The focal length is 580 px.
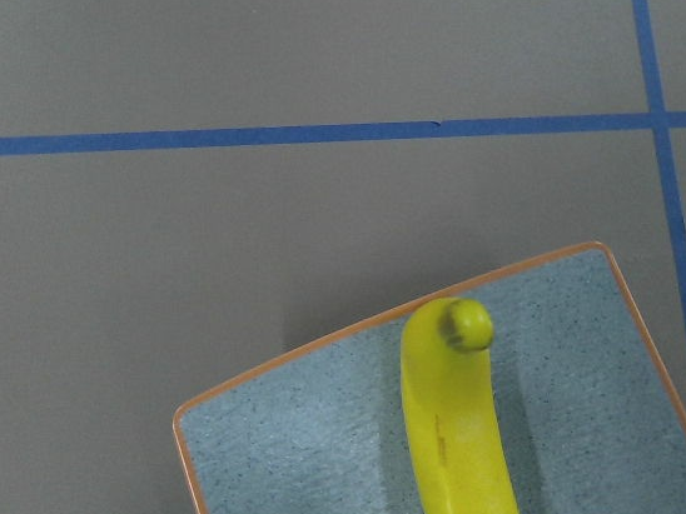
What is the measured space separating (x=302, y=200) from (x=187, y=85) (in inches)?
3.66

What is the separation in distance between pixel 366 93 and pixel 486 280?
139 millimetres

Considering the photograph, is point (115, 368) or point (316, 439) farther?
point (115, 368)

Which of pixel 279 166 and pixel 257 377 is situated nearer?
pixel 257 377

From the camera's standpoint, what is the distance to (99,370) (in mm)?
304

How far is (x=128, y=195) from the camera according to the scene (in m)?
0.319

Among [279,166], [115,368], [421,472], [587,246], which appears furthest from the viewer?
[279,166]

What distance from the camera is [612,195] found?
0.337m

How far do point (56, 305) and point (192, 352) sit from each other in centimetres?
7.5

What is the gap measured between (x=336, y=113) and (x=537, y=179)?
122mm

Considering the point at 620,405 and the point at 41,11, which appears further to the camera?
the point at 41,11

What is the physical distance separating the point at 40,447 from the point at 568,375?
26.3cm

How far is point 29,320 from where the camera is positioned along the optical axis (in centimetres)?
30.6

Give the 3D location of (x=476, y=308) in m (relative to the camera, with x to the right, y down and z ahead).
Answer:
(0.046, 0.018, 0.200)

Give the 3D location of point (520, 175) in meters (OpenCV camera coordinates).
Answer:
(0.102, -0.047, 0.335)

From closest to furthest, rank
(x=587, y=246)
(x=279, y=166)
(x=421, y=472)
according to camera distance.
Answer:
1. (x=421, y=472)
2. (x=587, y=246)
3. (x=279, y=166)

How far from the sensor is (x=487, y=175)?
1.095 ft

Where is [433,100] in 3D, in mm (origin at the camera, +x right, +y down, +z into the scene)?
(53, -91, 339)

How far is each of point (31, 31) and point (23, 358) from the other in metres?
0.182

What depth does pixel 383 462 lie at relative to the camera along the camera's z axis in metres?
0.251

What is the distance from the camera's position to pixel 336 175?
328mm

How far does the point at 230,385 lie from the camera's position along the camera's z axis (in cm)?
24.3

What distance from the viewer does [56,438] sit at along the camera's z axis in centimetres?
29.7
